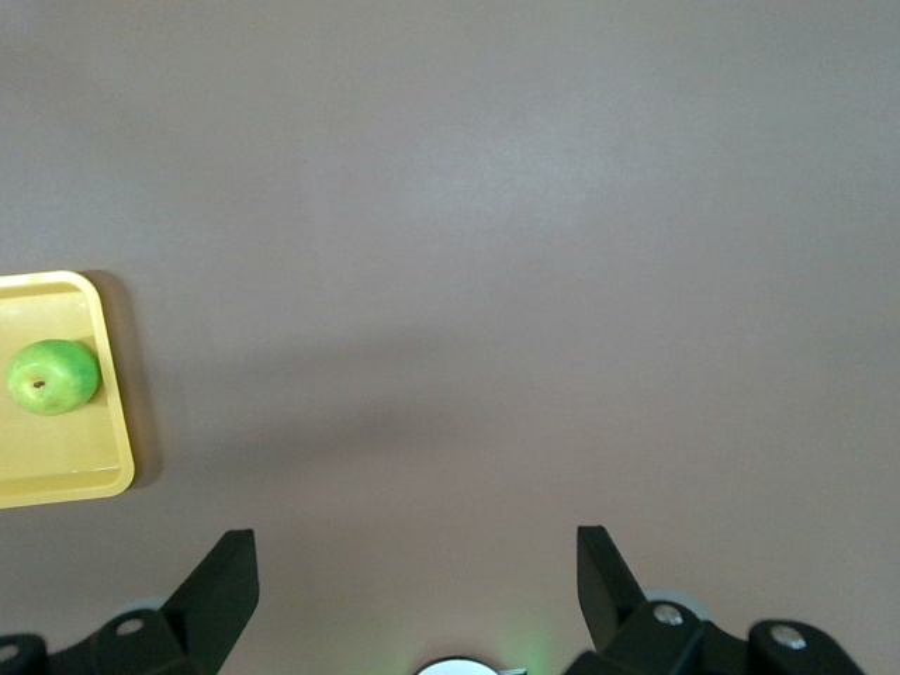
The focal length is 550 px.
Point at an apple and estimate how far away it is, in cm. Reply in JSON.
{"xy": [54, 373], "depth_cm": 56.5}
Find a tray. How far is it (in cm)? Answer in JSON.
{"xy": [71, 456], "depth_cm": 65.1}
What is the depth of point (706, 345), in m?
0.639
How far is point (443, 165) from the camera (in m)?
0.602
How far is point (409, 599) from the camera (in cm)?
69.1
